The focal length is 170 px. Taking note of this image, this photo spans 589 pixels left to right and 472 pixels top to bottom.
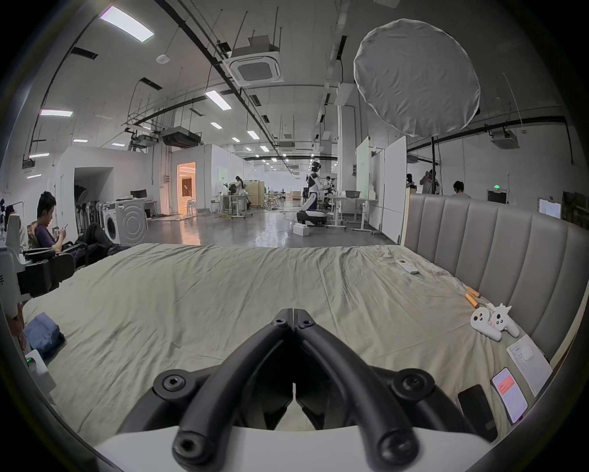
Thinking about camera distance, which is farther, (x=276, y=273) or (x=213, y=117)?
(x=213, y=117)

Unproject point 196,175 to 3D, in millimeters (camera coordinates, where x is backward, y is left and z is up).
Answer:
(-6373, 4188, 2597)

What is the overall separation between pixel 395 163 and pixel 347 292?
282.7 cm

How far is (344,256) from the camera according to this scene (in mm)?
876

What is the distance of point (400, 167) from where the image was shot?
2.306m

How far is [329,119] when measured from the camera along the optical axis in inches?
237.17

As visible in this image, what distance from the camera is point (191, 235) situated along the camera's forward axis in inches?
136.66

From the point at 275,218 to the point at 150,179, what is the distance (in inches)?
232.86

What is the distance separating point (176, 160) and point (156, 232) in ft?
14.239

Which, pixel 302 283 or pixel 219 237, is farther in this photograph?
pixel 219 237

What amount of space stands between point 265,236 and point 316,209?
5.242ft

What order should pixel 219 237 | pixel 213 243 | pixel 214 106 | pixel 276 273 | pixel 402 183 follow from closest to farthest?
pixel 276 273, pixel 402 183, pixel 213 243, pixel 219 237, pixel 214 106

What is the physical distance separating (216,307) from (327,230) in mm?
3424

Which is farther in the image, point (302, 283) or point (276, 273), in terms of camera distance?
point (276, 273)

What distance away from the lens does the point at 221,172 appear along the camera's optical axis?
6904mm

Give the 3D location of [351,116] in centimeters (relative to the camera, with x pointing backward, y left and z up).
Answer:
(-504.7, -203.0, 425.6)

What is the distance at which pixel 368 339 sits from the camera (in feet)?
1.123

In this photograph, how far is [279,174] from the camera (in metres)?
7.180

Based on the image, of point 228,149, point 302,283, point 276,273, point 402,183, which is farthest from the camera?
point 228,149

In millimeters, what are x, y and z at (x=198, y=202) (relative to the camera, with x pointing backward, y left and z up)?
(-6575, 4089, 1415)

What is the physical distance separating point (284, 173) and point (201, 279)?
7.144m

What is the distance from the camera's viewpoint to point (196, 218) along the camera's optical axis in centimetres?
557.7

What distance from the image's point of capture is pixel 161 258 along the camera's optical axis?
77.2 cm
